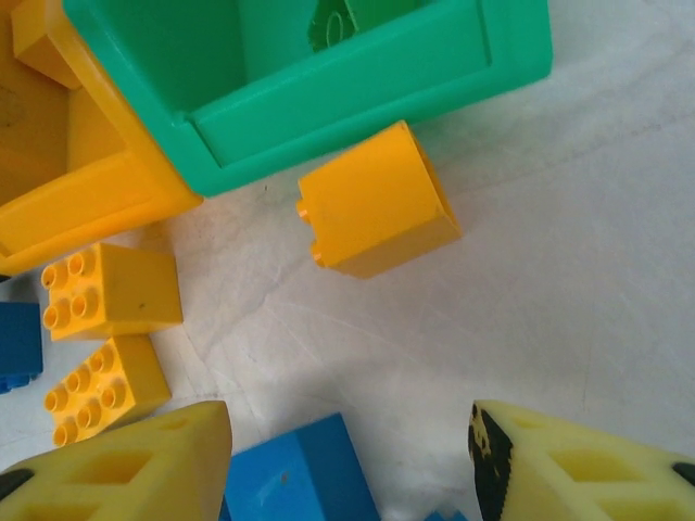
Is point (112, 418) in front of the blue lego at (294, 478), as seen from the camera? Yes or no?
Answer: no
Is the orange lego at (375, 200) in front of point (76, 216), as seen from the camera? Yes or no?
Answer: yes
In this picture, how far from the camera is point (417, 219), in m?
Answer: 0.12 metres
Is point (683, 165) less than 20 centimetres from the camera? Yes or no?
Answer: yes
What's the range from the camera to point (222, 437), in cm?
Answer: 9 centimetres
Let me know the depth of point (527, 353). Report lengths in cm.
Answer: 13 centimetres
